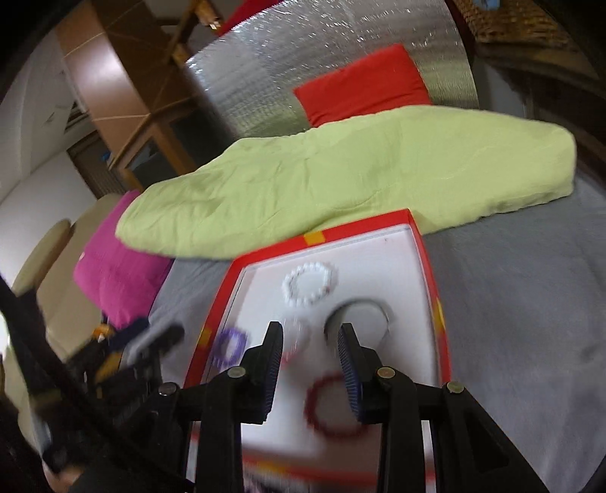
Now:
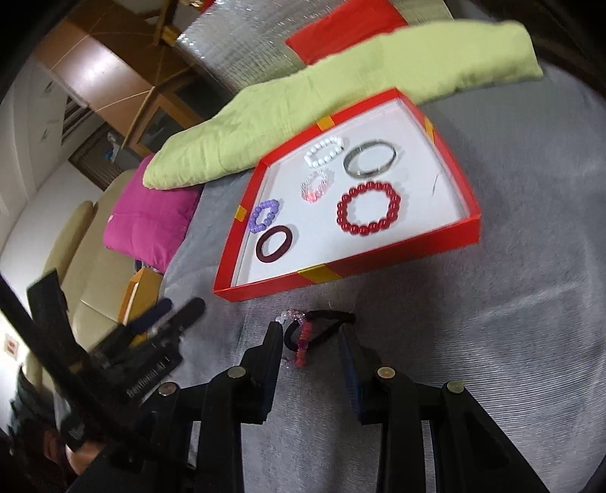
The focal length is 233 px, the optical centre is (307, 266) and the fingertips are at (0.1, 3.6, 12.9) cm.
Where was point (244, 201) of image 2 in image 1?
[210, 318]
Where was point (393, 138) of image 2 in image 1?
[391, 292]
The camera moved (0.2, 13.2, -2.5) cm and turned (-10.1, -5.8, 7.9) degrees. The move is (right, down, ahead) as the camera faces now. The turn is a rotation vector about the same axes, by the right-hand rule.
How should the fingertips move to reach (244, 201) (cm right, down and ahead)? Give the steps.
Match in image 1: (210, 318)
Lens distortion: too large to triangulate
Estimated depth ≈ 33.3 cm
Right of the camera ≈ -9.4 cm
Down from the camera ≈ -9.9 cm
Offset = (right, down, depth) - fingertips = (-9.4, -9.9, 33.3) - (0.1, 3.6, 12.9) = (-9.5, -13.5, 20.4) cm
Is that point where the fingertips would close? no
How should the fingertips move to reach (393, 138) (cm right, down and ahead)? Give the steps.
Match in image 1: (391, 292)
Lens distortion: too large to triangulate
Estimated depth ≈ 23.2 cm
Right of the camera ≈ 10.3 cm
Down from the camera ≈ -15.2 cm
Offset = (right, down, depth) - fingertips = (10.3, -15.2, 23.2) - (0.1, 3.6, 12.9) = (10.2, -18.8, 10.3) cm
Is that point where the fingertips would close? no
